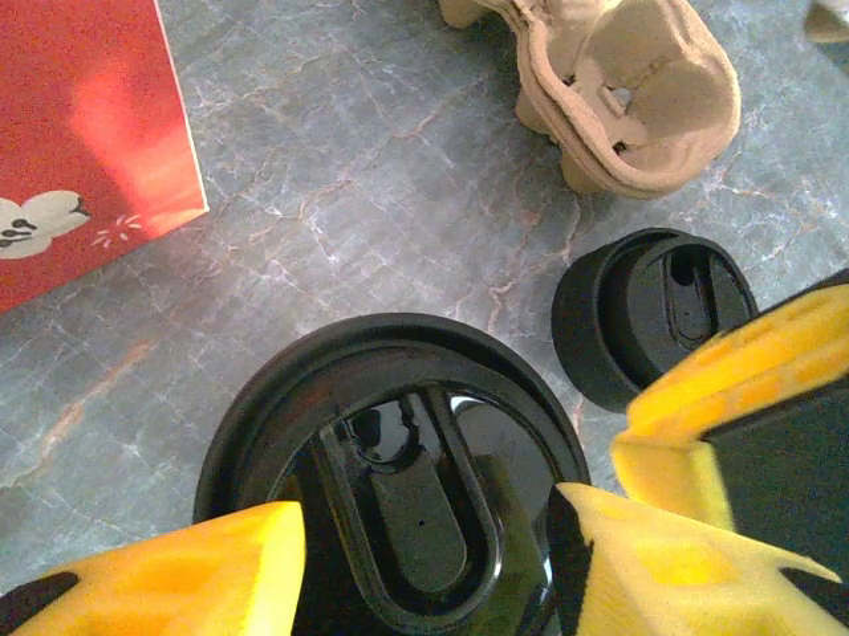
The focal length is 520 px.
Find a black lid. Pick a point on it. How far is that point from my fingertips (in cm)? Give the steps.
Where the fingertips would meet: at (424, 512), depth ≈ 9.4 cm
Black lid: at (641, 301), depth ≈ 22.7 cm
Forward = object depth - fingertip depth = 22.7 - 9.4 = 13.3 cm
Right of the fingertips ≈ 9.6 cm
Down from the fingertips ≈ -4.2 cm
Straight-line distance = √(forward² + right² + down²) = √(13.3² + 9.6² + (-4.2)²) = 16.9 cm
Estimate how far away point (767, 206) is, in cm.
32.9
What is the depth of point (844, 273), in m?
0.13
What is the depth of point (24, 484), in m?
0.19
